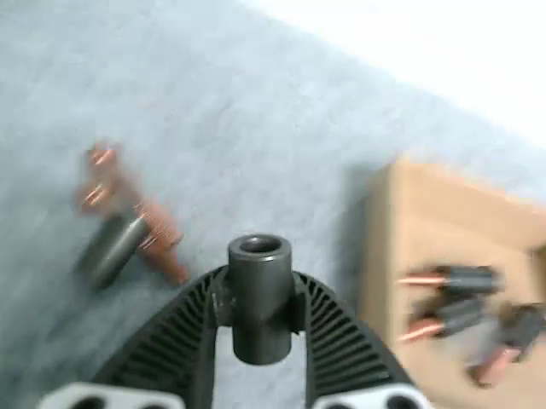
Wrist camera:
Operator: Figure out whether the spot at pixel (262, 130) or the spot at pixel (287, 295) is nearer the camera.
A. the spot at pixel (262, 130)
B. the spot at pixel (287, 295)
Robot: B
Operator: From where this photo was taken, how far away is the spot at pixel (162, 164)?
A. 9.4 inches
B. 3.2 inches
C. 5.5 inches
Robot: A
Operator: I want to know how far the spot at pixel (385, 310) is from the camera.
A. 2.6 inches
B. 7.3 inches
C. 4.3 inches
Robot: B
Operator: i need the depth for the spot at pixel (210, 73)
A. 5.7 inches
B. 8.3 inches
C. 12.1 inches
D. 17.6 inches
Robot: C
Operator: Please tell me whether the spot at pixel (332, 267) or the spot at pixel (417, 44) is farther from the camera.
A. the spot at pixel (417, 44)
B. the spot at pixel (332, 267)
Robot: A
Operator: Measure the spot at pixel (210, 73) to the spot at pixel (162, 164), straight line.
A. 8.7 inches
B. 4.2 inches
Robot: B
